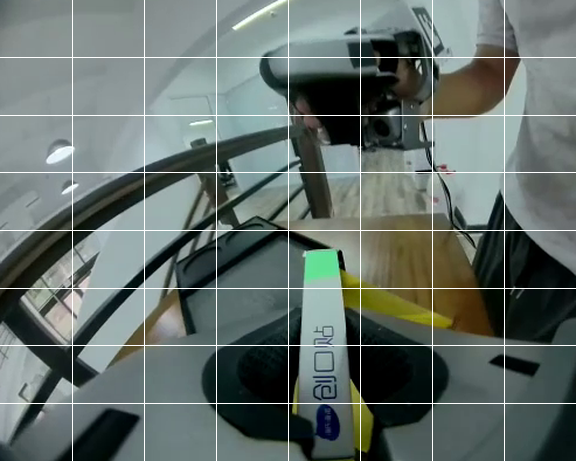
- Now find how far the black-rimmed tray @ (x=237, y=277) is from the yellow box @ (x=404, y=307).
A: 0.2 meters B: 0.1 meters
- A
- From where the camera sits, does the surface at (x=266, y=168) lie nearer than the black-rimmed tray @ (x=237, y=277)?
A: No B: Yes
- A
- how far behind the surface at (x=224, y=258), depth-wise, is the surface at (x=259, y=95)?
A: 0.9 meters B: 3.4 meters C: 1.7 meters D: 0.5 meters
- B
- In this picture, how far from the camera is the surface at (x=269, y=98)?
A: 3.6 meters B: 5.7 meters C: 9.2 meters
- A
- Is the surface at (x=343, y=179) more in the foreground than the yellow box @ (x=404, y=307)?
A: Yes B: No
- B
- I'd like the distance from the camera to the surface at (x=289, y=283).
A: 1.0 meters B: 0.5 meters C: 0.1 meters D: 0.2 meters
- D
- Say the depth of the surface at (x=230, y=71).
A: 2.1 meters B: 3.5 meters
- B
